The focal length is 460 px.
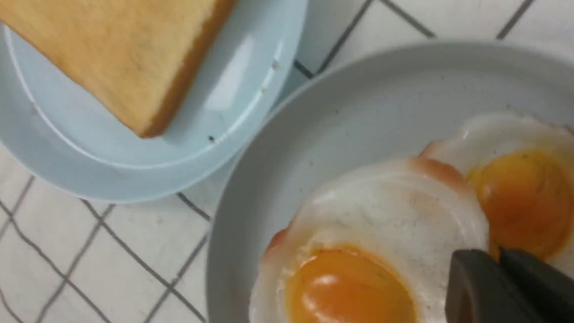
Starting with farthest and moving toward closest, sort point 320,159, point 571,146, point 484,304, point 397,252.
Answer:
point 320,159, point 571,146, point 397,252, point 484,304

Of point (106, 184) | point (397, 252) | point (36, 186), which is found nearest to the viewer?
point (397, 252)

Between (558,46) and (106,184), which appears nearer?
(558,46)

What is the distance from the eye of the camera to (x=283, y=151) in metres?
0.191

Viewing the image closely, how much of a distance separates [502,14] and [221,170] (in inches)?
5.15

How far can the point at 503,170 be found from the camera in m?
0.161

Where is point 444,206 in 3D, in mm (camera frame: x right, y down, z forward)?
(41, 12, 116)

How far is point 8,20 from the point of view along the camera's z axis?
0.709ft

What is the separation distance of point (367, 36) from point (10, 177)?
20.3 cm

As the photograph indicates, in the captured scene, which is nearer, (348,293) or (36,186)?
(348,293)

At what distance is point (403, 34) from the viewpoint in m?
0.181

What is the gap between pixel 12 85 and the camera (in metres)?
0.243

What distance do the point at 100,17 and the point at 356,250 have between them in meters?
0.151

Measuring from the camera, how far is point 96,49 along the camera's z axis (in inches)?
8.09

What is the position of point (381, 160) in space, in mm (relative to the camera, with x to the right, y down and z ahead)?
(38, -1, 184)

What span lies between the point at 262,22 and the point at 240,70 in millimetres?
23

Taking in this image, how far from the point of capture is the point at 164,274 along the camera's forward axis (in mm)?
224

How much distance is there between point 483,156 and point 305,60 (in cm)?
8.2

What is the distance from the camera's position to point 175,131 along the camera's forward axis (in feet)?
0.712

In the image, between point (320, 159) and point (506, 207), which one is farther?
point (320, 159)

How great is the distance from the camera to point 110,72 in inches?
8.08

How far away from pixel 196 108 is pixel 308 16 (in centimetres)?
6.5

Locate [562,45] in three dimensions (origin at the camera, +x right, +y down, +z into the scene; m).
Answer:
(0.099, -0.042, 0.162)
